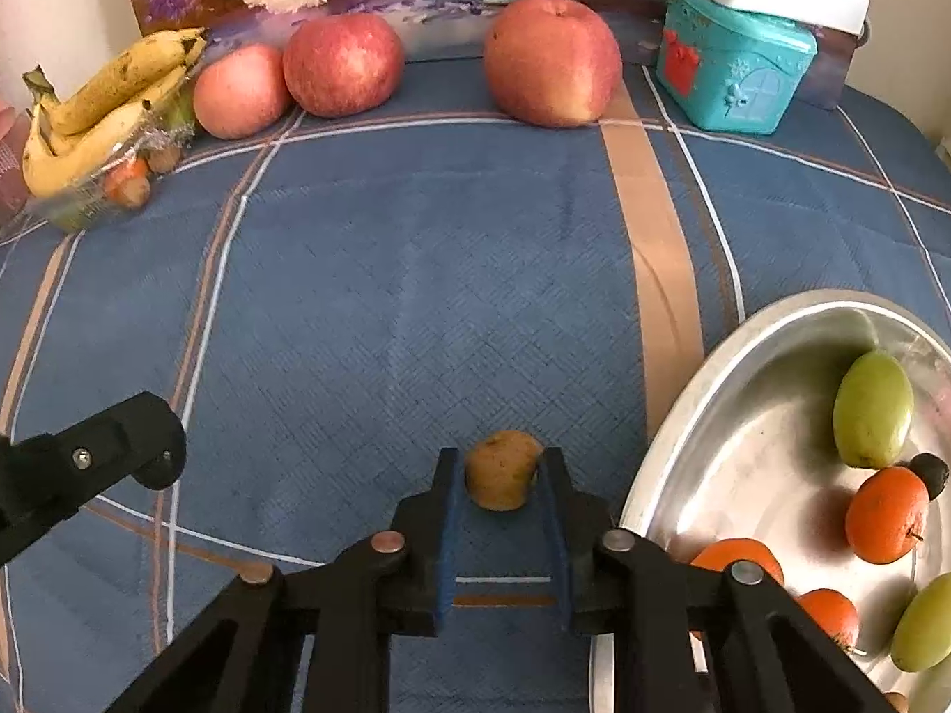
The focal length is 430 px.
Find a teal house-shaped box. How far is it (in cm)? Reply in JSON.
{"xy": [731, 58], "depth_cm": 16.5}
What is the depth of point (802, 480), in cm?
13.3
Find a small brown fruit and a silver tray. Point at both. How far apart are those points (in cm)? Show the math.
Small brown fruit: pixel (501, 470), depth ~ 12.3 cm
Silver tray: pixel (679, 430), depth ~ 11.3 cm
Gap in the image plane ~ 5.2 cm
Depth gap = 12.3 - 11.3 = 1.0 cm
Total distance = sqrt(gap in the image plane**2 + depth gap**2) = sqrt(5.2**2 + 1.0**2) = 5.3 cm
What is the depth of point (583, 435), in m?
0.143
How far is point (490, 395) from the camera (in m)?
0.150
